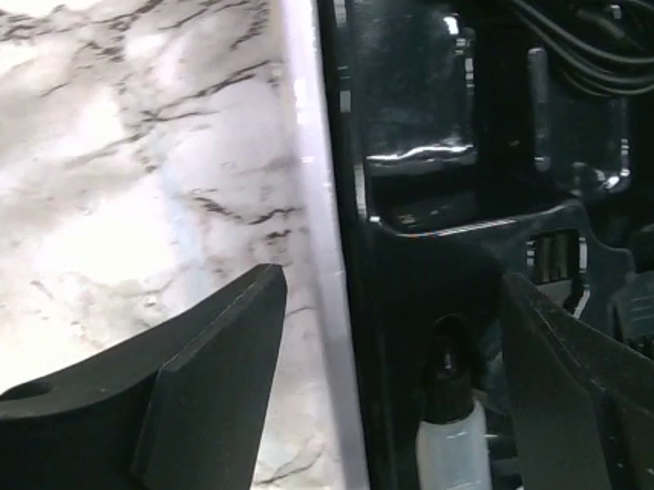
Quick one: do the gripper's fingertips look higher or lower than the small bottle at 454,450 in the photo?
higher
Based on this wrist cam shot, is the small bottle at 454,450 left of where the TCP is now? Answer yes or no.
no
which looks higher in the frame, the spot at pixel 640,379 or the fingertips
the fingertips
